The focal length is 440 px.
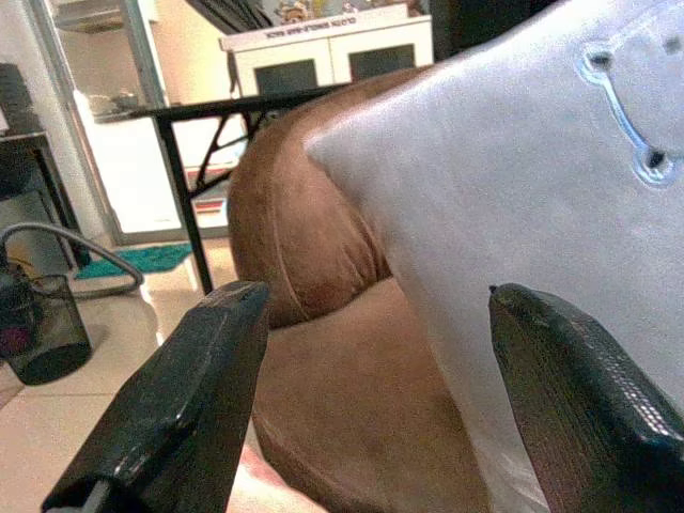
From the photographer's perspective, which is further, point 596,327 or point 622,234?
point 622,234

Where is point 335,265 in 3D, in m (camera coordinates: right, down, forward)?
(-0.016, 0.013, 0.661)

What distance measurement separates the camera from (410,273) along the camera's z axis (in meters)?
0.263

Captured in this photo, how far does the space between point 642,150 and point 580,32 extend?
2.66 inches

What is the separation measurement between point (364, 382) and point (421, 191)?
289mm

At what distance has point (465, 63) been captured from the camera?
0.239 metres

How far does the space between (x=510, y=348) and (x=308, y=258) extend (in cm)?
53.5

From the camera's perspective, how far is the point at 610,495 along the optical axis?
0.061 metres

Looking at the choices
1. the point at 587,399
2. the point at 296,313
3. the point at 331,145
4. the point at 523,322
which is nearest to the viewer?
the point at 587,399

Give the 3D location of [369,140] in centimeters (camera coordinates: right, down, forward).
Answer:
(1.5, -7.2, 26.7)

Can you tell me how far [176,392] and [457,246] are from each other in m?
0.199

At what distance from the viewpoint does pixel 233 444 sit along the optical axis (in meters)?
0.077

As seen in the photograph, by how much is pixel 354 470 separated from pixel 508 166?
0.320 m

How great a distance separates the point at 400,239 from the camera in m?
0.263

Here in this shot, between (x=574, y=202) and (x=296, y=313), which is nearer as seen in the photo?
(x=574, y=202)

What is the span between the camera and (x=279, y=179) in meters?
0.614

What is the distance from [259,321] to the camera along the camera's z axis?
0.295 feet

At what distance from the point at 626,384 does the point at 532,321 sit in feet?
0.068

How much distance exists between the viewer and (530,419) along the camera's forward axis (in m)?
0.083

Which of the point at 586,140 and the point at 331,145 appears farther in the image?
the point at 331,145

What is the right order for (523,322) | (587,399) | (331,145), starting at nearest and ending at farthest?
(587,399), (523,322), (331,145)

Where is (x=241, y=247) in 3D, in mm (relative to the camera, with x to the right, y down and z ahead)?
(-145, -14, 602)

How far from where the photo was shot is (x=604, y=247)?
205mm
